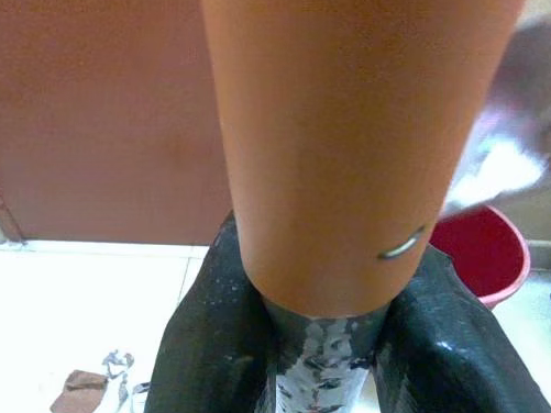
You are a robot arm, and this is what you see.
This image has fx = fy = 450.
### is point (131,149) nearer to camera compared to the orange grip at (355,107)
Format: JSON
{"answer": false}

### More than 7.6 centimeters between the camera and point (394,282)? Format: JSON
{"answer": false}

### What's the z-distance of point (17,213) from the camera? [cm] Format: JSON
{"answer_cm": 103.2}

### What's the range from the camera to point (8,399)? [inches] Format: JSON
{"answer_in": 31.9}

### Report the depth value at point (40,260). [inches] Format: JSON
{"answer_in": 41.0}

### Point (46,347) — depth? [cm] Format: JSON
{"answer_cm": 88.0}

